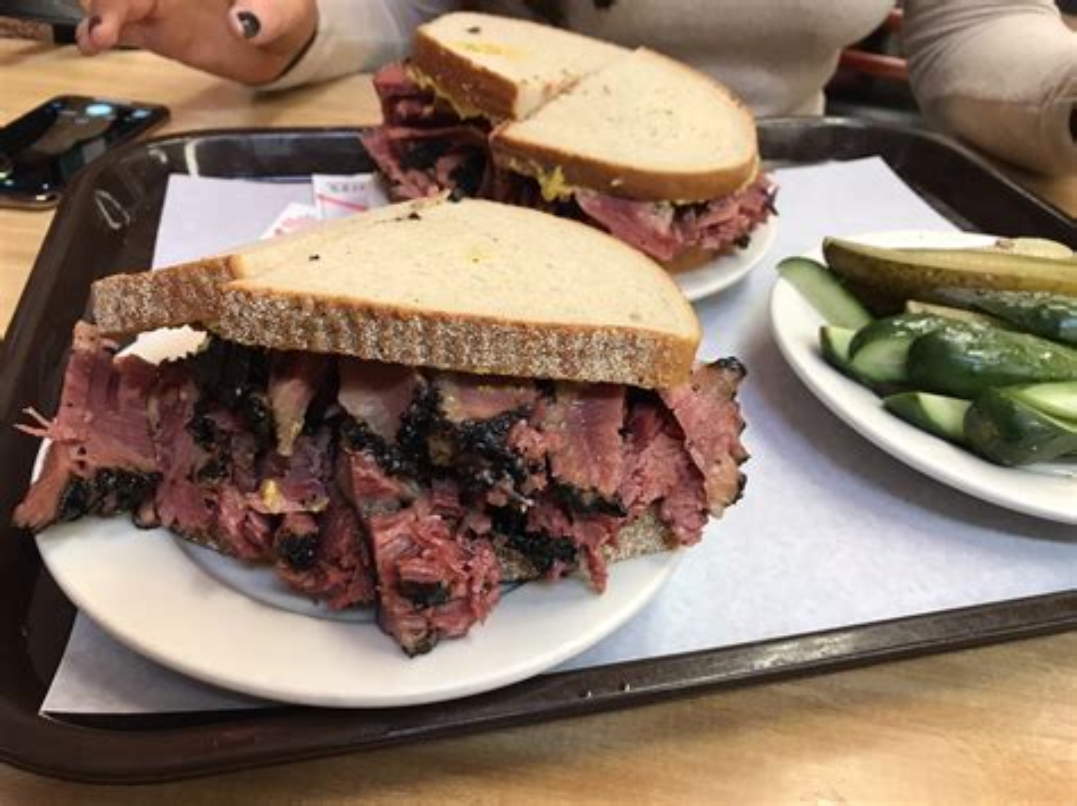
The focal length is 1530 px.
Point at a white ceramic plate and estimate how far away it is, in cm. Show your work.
Position in the image: (305, 634)
Endpoints: (51, 571), (614, 630)
Apparent size = √((614 − 51)² + (630 − 571)²) = 566 px
Real size ≈ 13.1 cm
Depth = focal length × real size / apparent size = 1530 × 13.1 / 566 = 35.4 cm
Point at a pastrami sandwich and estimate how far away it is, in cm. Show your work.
Position in the image: (405, 409)
Endpoints: (30, 430), (732, 409)
Apparent size = √((732 − 30)² + (430 − 409)²) = 702 px
Real size ≈ 17.2 cm
Depth = focal length × real size / apparent size = 1530 × 17.2 / 702 = 37.5 cm
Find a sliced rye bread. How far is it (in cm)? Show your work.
Position in the image: (435, 296)
Endpoints: (103, 282), (694, 314)
Apparent size = √((694 − 103)² + (314 − 282)²) = 592 px
Real size ≈ 14.8 cm
Depth = focal length × real size / apparent size = 1530 × 14.8 / 592 = 38.2 cm
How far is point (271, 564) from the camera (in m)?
0.376
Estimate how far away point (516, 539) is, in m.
0.370
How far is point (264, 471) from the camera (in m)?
0.378
